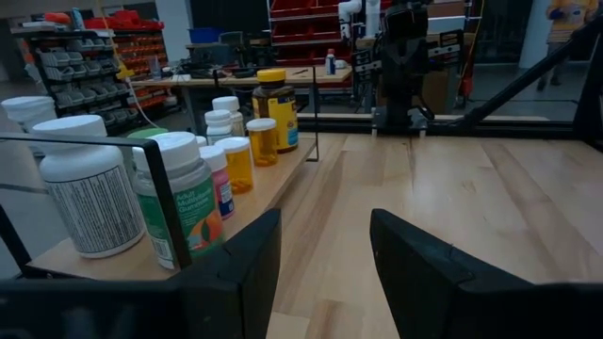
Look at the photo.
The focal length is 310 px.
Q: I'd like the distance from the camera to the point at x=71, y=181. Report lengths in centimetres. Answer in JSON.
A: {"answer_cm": 26.2}
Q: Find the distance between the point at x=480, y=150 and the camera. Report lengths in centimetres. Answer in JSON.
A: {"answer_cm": 61.0}
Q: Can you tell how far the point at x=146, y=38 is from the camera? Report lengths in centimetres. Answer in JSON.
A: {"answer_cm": 392.5}
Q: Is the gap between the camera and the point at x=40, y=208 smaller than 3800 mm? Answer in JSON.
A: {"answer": true}
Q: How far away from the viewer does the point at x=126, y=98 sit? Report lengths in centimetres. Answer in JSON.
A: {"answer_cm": 396.0}
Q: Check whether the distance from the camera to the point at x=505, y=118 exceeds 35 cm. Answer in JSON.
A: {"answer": true}
